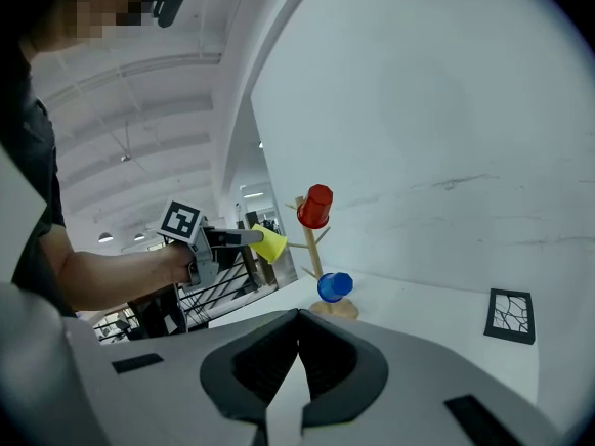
[request] The blue cup located at (336,285) is how far from the camera (centimetres)? Digits only.
[reply] 31.5
[request] Does the red cup located at (313,213) have a width larger than 8 cm? (Y/N)
[reply] N
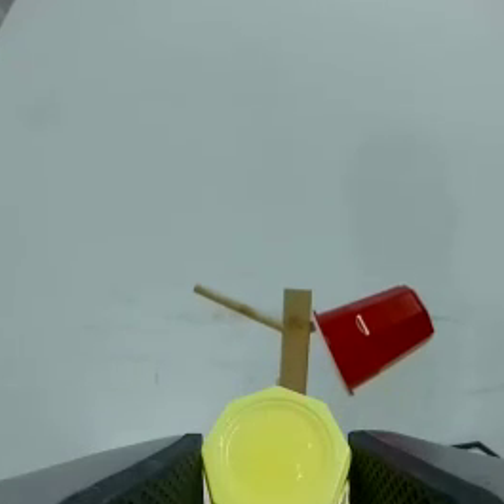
[request] The red cup located at (369,331) is how far from the camera (centimetres)? Digits only.
[reply] 19.1
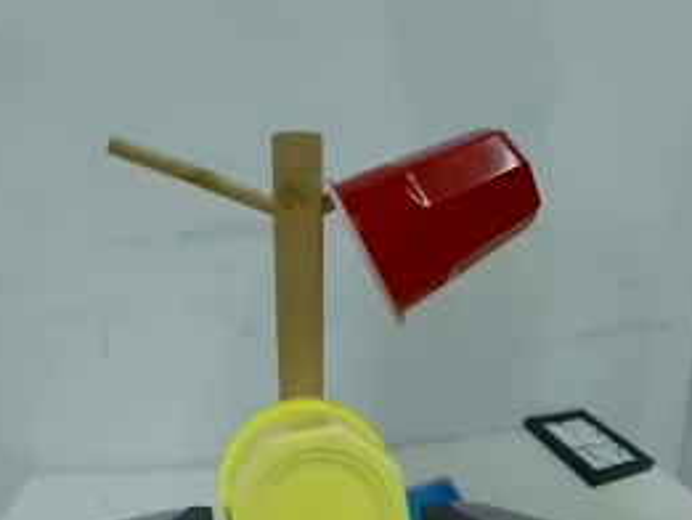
[request] The yellow cup located at (308,484) is how far from the camera (centimetres)? Digits only.
[reply] 9.4
